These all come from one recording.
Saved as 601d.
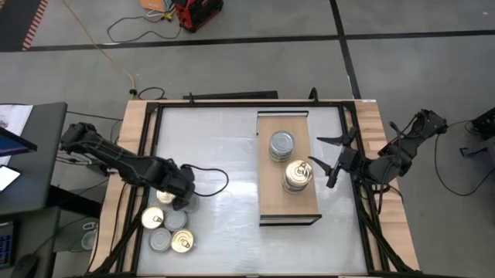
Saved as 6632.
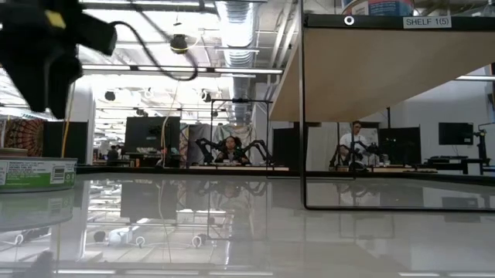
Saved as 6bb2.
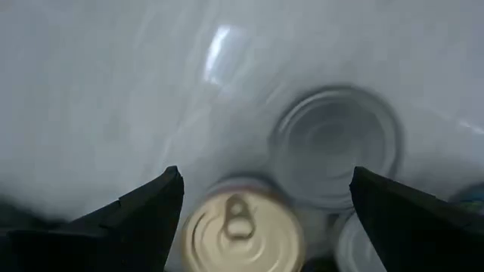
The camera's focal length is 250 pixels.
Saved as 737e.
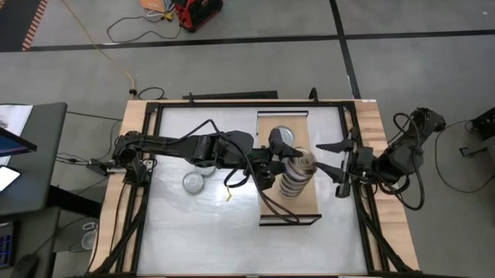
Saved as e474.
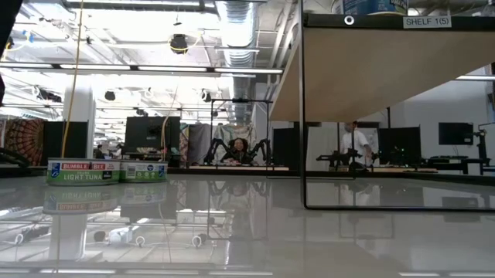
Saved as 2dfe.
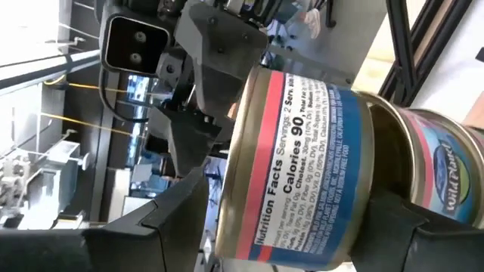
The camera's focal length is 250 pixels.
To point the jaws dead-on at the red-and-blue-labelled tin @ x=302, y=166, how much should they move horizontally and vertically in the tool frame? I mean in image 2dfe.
right 0.8 cm / up 2.1 cm

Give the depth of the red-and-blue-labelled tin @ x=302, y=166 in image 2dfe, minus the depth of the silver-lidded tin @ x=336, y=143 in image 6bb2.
-8.3 cm

